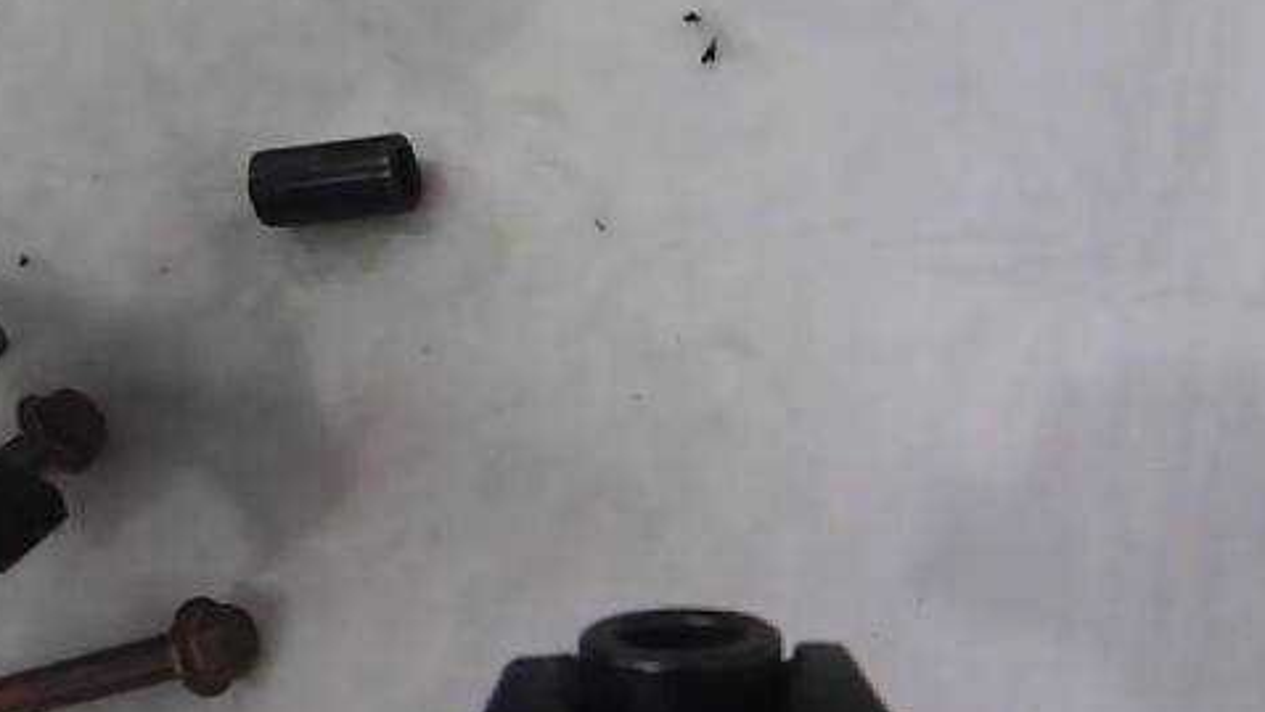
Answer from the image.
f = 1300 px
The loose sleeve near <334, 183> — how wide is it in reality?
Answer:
16 mm
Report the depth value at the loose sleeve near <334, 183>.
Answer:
268 mm
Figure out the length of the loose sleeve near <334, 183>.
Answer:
35 mm
